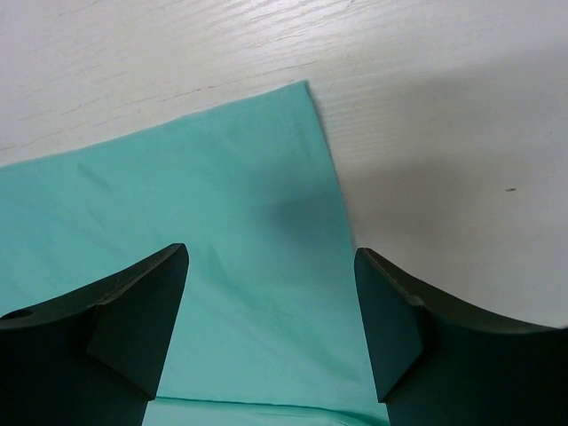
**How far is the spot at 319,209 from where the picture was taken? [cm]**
Roughly 21.1 centimeters

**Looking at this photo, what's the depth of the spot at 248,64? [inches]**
Roughly 7.2 inches

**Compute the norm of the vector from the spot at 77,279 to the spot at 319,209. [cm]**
Roughly 22.7 centimeters

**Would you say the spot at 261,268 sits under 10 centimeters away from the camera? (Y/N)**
N

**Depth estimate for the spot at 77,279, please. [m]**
Roughly 0.299 meters

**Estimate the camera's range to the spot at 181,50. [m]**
Roughly 0.189 meters

